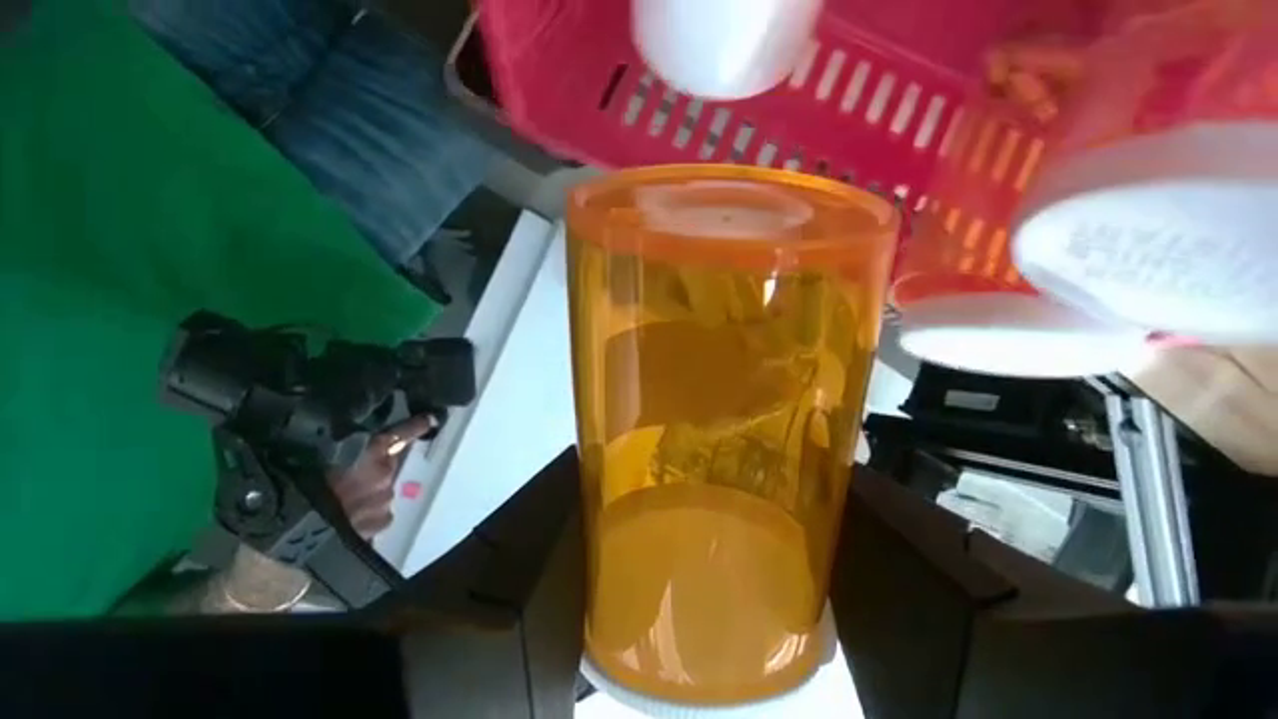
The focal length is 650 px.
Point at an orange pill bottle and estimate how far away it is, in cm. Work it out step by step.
Position in the image: (721, 418)
Endpoints: (578, 437), (855, 437)
Span in pixels = 855 - 578 = 277 px
Physical span ~ 3.5 cm
Distance = focal length * physical span / span in pixels = 650 * 3.5 / 277 = 8.2 cm
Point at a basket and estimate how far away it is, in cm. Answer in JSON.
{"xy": [877, 100], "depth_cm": 15.6}
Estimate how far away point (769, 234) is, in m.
0.07
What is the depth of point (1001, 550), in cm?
7.0
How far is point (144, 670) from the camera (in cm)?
3.6
